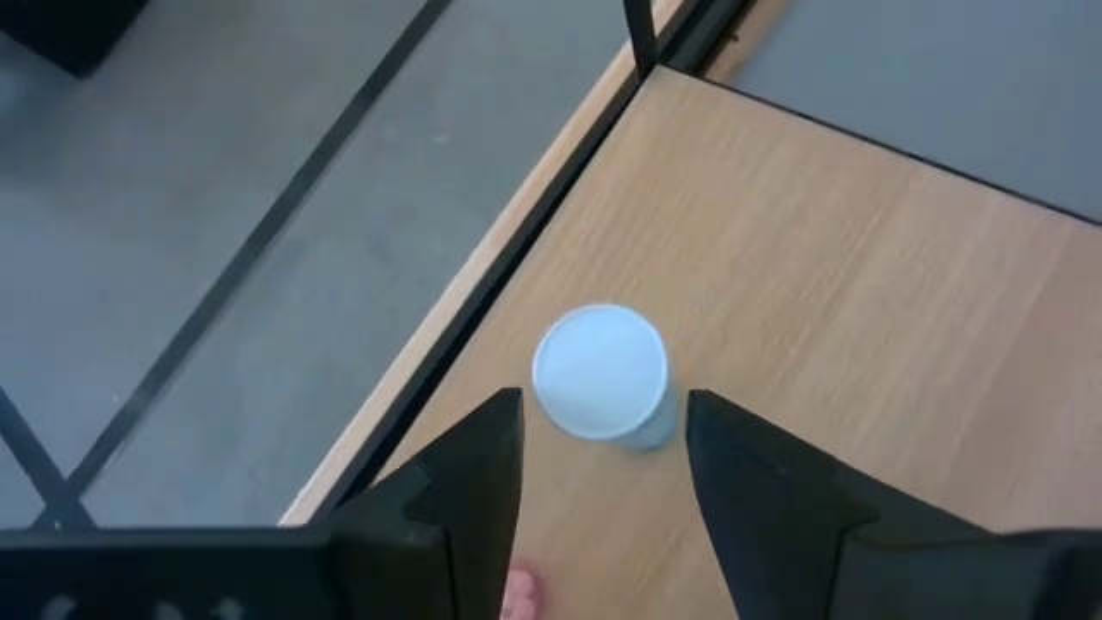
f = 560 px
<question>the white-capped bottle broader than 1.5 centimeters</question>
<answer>yes</answer>
